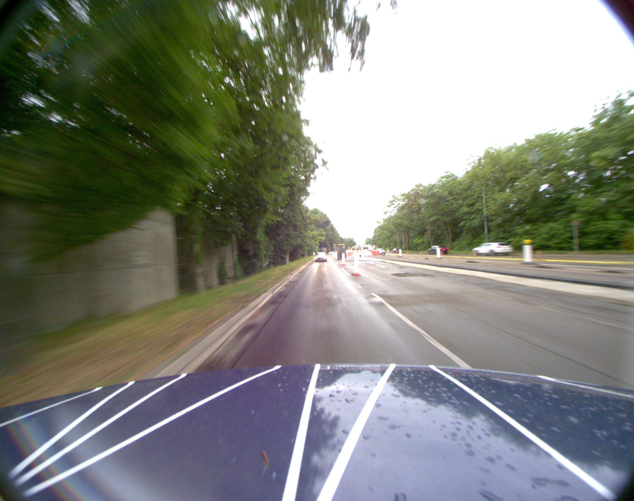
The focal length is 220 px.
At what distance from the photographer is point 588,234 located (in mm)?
20895

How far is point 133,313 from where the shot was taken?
6.65 metres

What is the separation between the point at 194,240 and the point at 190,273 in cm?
143

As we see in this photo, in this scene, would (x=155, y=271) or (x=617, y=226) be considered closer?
(x=155, y=271)

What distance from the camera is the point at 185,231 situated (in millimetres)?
9476

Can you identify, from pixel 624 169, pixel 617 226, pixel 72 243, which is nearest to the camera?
pixel 72 243

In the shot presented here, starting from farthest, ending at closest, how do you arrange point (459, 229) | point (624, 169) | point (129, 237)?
point (459, 229) → point (624, 169) → point (129, 237)

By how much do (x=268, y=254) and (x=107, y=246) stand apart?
1872cm

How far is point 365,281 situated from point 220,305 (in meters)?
7.05

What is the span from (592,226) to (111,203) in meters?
33.2

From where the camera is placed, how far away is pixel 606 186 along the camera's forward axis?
66.2ft

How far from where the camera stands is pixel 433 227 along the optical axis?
53.4 m

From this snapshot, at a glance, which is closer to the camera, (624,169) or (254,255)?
(254,255)

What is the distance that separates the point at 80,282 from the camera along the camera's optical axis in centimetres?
573

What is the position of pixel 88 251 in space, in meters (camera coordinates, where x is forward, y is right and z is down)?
(5.85, -6.04, -0.04)

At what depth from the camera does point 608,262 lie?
13.0 m

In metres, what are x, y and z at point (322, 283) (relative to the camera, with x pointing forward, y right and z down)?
(11.42, 0.19, 1.56)

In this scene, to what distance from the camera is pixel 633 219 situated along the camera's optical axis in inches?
748

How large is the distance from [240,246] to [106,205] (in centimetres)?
1204

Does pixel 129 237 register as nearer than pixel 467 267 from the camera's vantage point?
Yes

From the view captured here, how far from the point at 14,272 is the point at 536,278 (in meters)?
14.6

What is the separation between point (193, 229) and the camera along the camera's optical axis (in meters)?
9.37

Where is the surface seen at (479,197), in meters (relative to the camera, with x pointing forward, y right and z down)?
(34.27, 24.78, -8.49)
